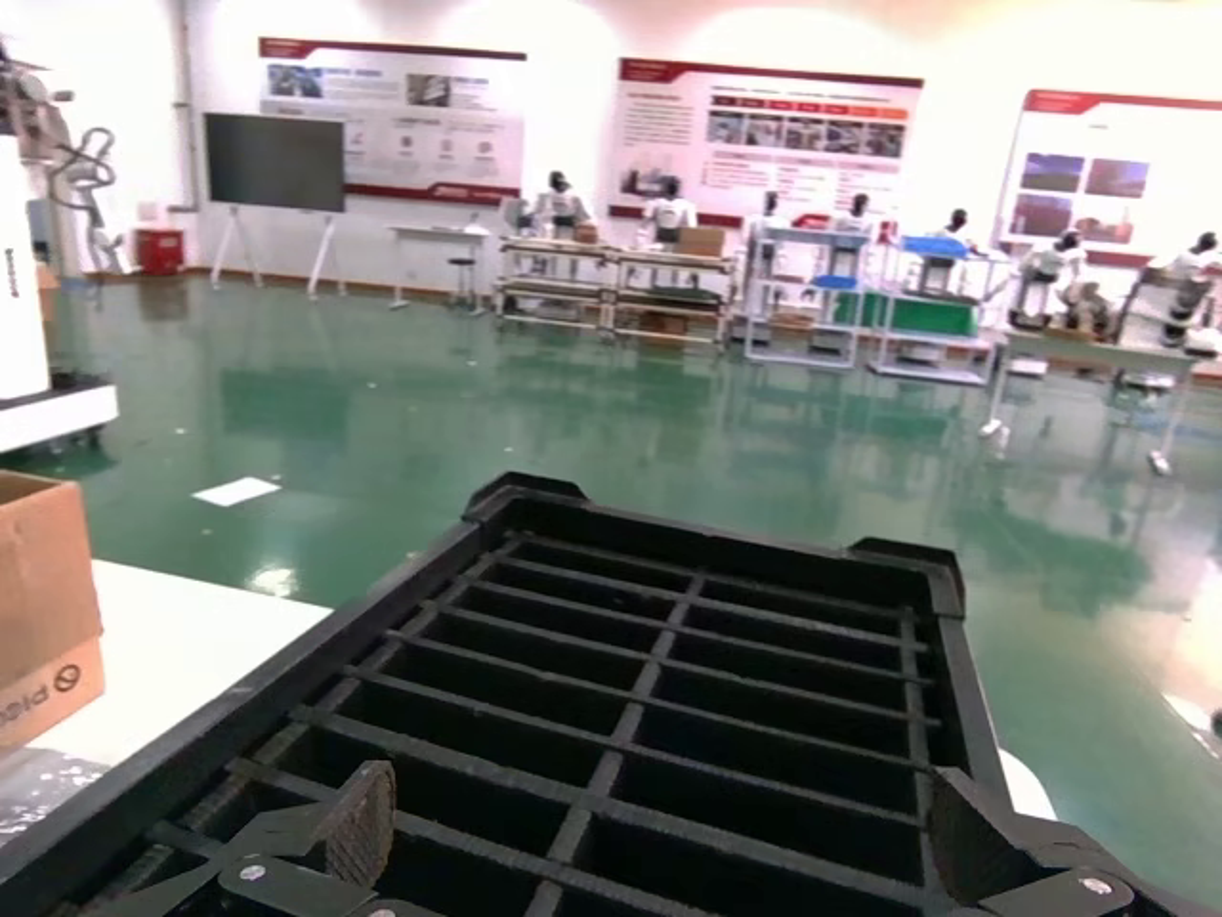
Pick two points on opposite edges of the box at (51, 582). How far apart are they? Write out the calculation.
Physical size ≈ 16.9 cm
Edge pixels: (51, 480), (51, 725)
Size in pixels = 725 − 480 = 245 px
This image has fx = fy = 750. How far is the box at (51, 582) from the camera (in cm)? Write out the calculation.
Distance = focal length × physical size ÷ size in pixels = 750 × 16.9 ÷ 245 = 51.7 cm
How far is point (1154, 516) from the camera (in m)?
3.443
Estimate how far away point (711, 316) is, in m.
6.059
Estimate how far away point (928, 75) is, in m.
5.561
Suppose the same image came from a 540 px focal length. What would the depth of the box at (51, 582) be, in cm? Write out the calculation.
Distance = focal length × physical size ÷ size in pixels = 540 × 16.9 ÷ 245 = 37.2 cm
